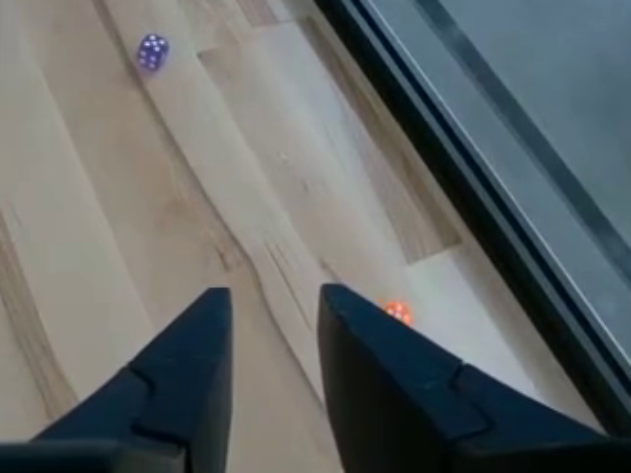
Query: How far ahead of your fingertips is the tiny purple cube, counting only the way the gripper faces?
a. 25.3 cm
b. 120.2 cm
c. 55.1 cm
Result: a
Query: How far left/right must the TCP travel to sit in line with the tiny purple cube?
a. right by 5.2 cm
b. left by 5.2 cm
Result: b
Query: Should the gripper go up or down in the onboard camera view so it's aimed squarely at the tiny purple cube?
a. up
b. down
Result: a
